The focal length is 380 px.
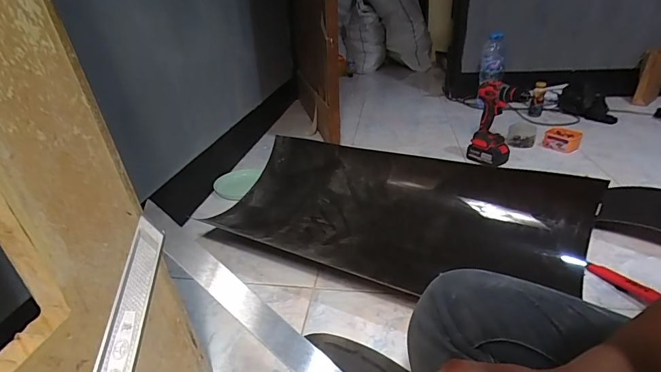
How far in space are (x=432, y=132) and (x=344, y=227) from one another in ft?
2.925

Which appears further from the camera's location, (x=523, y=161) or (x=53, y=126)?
(x=523, y=161)

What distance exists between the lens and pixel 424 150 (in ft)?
4.697

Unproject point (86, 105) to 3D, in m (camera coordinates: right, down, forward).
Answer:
(-0.252, -0.083, 0.392)

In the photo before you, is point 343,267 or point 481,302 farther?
point 343,267

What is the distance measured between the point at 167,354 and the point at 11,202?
0.276 meters

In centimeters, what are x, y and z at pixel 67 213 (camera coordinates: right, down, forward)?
(-25.0, 2.6, 36.2)

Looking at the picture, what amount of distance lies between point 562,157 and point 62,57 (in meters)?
1.431

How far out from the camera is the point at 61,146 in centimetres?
36.2

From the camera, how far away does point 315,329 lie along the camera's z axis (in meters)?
0.670

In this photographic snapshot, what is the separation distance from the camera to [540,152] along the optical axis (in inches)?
53.41

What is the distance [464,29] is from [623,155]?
1058mm

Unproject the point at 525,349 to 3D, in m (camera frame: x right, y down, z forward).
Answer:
(0.183, 0.154, 0.358)

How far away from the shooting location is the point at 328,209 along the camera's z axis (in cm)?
92.8

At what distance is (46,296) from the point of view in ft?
1.170

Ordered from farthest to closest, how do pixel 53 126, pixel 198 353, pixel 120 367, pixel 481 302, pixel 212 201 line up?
pixel 212 201
pixel 198 353
pixel 481 302
pixel 53 126
pixel 120 367

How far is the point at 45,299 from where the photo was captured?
35.9cm

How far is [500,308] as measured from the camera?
0.386m

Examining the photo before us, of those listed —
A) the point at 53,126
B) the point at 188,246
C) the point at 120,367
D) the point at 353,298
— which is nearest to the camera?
the point at 120,367

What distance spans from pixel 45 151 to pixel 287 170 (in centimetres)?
71.6

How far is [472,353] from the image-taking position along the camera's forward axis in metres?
0.367

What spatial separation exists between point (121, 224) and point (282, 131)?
1.476 metres

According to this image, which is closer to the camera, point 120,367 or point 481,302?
point 120,367
